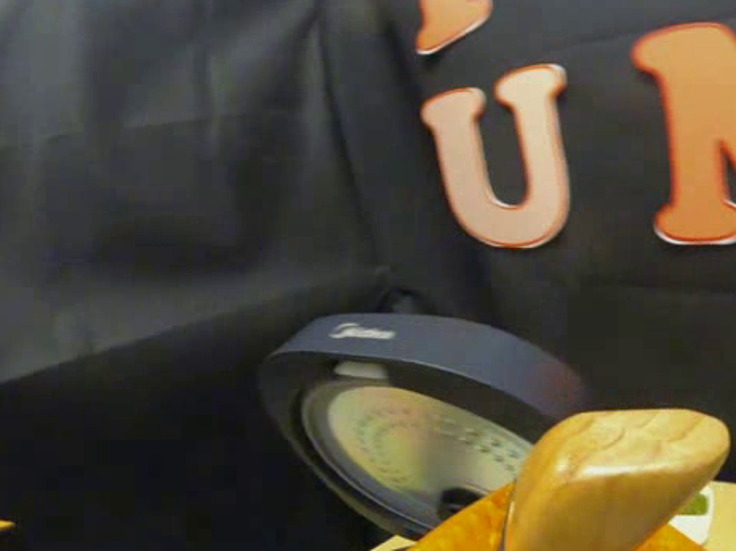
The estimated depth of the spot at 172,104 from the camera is 986 mm.
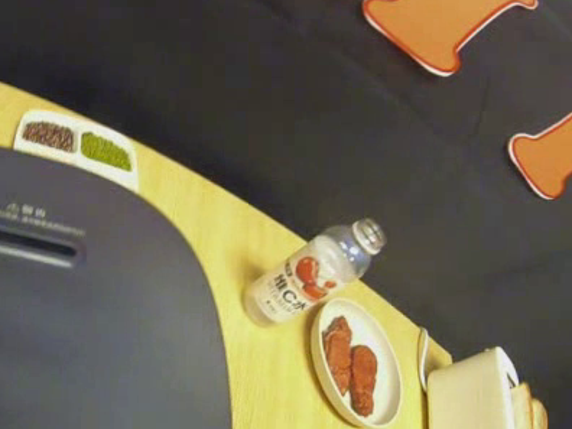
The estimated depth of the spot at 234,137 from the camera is 663 mm.
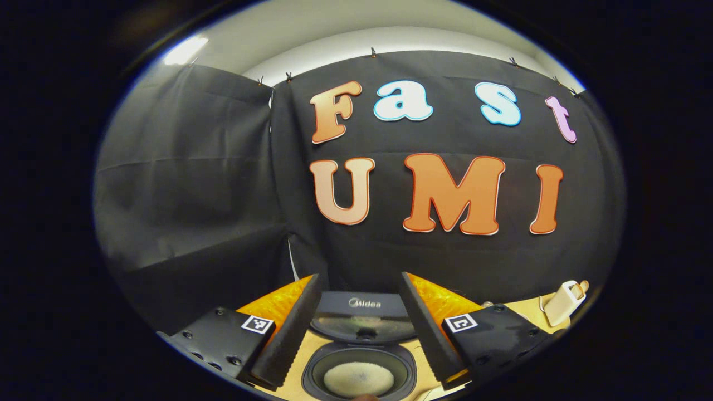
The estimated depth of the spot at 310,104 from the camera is 749 mm.
